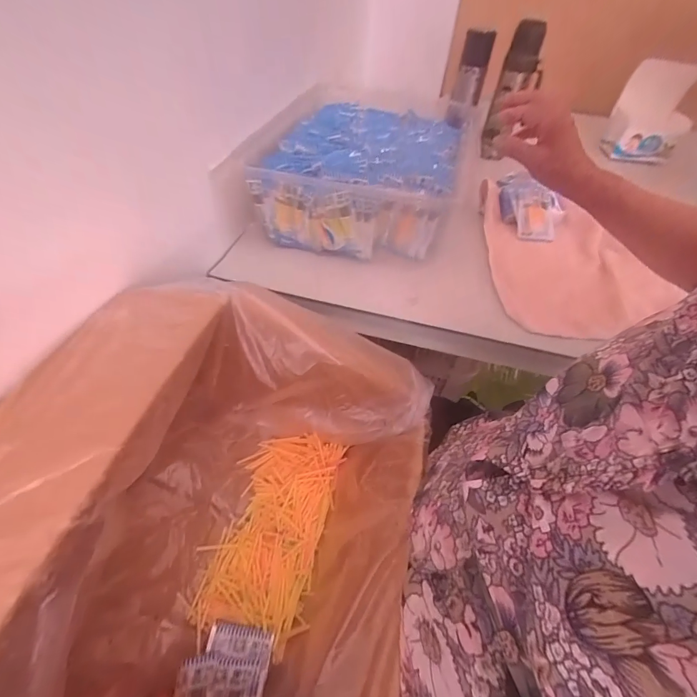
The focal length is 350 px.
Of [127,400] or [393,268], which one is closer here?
[127,400]

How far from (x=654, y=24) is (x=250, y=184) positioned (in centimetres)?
103.2

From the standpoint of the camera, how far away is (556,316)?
0.50 metres

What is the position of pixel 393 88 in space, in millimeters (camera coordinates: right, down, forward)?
(135, -787, 1059)

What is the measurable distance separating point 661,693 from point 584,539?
0.195 feet

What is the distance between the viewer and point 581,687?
148mm

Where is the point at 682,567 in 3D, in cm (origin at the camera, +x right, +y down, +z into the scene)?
(13.6, 8.9, 14.3)

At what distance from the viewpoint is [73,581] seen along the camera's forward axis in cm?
21.2

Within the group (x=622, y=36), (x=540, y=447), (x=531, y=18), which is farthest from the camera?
(x=622, y=36)

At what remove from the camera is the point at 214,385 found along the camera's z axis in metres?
0.41

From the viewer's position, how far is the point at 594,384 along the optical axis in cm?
23.6

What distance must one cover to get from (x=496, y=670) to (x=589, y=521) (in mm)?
113

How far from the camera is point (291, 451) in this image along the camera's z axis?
0.55m

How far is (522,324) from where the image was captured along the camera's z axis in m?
0.49

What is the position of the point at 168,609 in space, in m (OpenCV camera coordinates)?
(-0.209, 0.302, 0.406)

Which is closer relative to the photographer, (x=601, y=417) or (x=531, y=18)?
(x=601, y=417)

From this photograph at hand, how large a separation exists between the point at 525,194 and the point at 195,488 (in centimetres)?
71.9

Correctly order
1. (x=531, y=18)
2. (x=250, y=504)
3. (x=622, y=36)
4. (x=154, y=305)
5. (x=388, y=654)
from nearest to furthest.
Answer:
(x=388, y=654), (x=154, y=305), (x=250, y=504), (x=531, y=18), (x=622, y=36)

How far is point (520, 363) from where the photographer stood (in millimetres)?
484

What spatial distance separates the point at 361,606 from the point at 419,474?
12.6 cm

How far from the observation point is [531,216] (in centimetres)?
62.9

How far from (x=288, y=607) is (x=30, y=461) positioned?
34.3cm

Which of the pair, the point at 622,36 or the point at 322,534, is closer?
the point at 322,534
